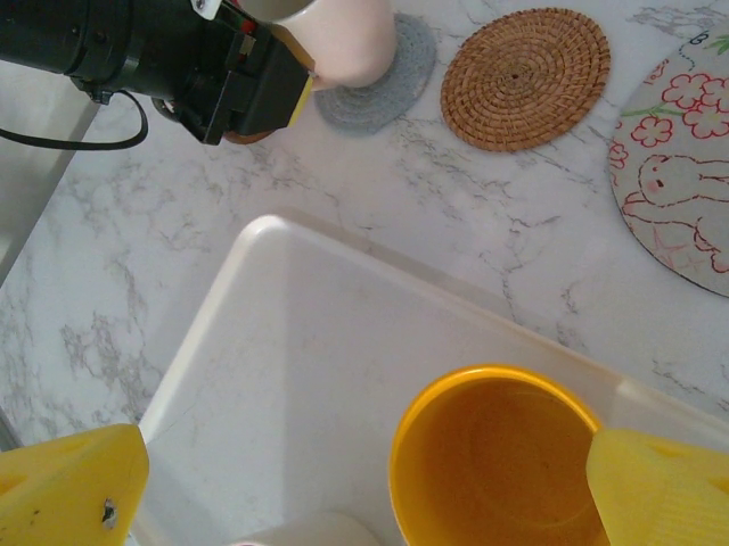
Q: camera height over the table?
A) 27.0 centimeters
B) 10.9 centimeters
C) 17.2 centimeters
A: A
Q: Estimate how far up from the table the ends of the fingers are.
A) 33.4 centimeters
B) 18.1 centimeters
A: B
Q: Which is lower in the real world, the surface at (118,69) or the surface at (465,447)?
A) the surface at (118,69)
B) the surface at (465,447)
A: B
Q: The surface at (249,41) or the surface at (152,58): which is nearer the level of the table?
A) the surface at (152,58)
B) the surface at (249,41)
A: B
